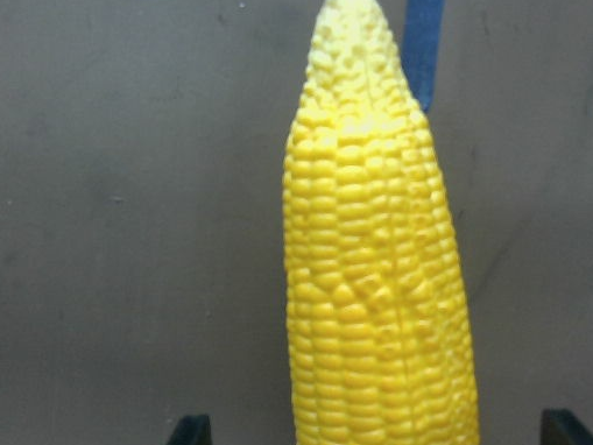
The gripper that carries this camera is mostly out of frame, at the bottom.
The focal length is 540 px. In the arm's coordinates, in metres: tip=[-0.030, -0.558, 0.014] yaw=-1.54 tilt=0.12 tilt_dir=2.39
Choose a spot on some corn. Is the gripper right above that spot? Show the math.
Corn: at (381, 358)
Where the gripper would land: (371, 424)
Gap right in the picture ≈ 0.002 m
Gap up in the picture ≈ 0.035 m
Picture right, in the arm's axes = (cos(yaw), sin(yaw)) = (cos(-1.54), sin(-1.54)) = (0.031, -1.000)
Picture up, in the arm's axes = (-sin(yaw), cos(yaw)) = (1.000, 0.031)
Move = gap right × picture right + gap up × picture up = 0.002 × (0.031, -1.000) + 0.035 × (1.000, 0.031) = (0.035, -0.001) m
Target = tip + move = (-0.030, -0.558) + (0.035, -0.001) = (0.005, -0.559) m
Length of the move = √(0.035² + (-0.001)²) = 0.035 m
Lined up (within 0.02 m)? 0.035 ≥ 0.02, so no
